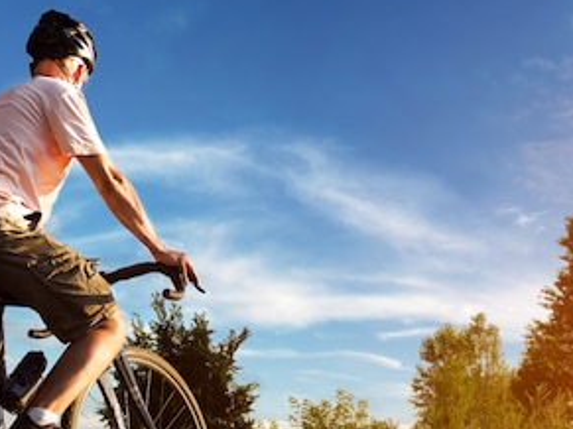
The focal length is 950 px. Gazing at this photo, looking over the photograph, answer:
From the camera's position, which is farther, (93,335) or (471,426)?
(471,426)

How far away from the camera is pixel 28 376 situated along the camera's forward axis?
3858mm

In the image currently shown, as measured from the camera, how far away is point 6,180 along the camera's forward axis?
150 inches

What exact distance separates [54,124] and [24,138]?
5.3 inches

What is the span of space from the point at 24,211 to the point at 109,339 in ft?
2.08

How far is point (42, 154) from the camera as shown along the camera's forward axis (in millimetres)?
3928

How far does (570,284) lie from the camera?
4069 cm

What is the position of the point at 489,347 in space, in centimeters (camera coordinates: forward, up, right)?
(4453, -617, 933)

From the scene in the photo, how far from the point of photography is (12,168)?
12.6 feet

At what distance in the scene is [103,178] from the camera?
13.2 feet

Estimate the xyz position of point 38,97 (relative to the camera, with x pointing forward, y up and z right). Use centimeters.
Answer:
(392, 49, -103)

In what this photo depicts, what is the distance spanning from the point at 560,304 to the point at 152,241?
1523 inches

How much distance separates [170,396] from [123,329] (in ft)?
2.81

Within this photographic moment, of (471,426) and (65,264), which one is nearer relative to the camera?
(65,264)

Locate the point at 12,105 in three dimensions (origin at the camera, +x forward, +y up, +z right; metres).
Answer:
(3.93, 0.46, -1.14)

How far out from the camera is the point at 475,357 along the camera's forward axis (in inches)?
1497

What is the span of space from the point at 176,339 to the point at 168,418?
19.7 m

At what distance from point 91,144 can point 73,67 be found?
50 cm

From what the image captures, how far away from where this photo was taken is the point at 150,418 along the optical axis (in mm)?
4640

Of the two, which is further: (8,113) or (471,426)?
(471,426)

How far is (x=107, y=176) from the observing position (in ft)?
13.1
